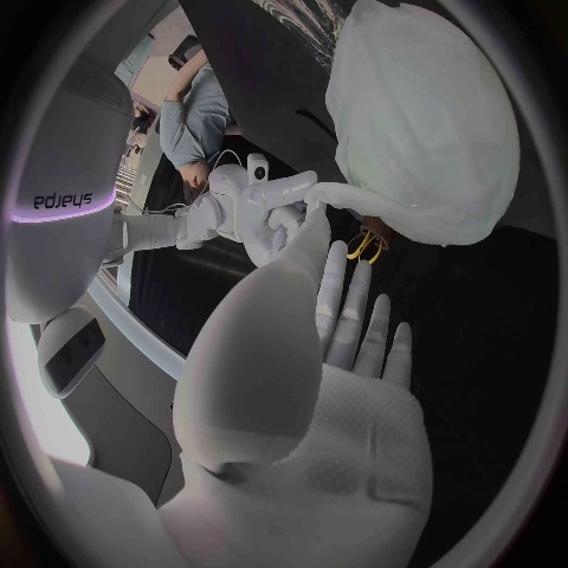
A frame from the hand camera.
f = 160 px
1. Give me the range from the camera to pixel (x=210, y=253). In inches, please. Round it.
Close to 45 in.
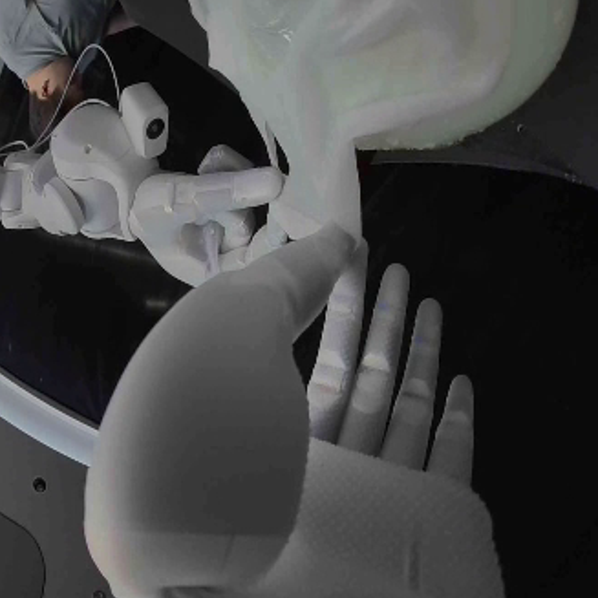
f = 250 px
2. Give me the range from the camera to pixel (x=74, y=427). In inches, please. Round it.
Close to 37 in.
